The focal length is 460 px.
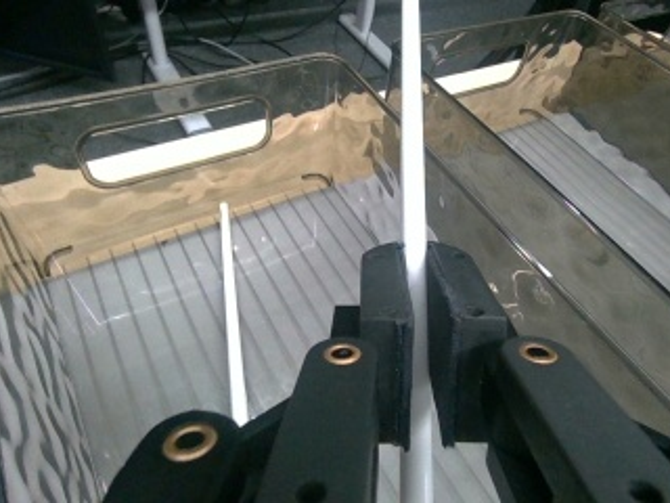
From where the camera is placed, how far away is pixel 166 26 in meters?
1.628

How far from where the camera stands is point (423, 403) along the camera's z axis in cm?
8.9

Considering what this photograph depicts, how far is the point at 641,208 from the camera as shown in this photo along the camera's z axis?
0.918ft

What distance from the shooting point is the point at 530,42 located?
0.932ft

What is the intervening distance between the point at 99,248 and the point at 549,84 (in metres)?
0.308

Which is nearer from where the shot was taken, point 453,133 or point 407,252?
point 407,252

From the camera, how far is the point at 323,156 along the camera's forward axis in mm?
253

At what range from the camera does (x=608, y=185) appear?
0.291 meters

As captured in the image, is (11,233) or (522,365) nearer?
(522,365)

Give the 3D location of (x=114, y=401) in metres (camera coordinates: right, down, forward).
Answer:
(-0.085, 0.058, 0.183)

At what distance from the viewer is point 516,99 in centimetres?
31.5

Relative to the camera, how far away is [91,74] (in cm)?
121.3

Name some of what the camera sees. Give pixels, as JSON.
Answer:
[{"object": "white chopstick", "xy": [411, 158]}]

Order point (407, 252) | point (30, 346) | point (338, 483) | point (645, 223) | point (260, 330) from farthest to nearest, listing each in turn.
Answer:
1. point (645, 223)
2. point (260, 330)
3. point (30, 346)
4. point (407, 252)
5. point (338, 483)

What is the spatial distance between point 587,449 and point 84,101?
0.194 meters

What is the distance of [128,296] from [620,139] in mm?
313

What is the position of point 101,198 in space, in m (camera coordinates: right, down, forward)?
(-0.104, -0.024, 0.212)

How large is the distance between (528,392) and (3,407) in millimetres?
120
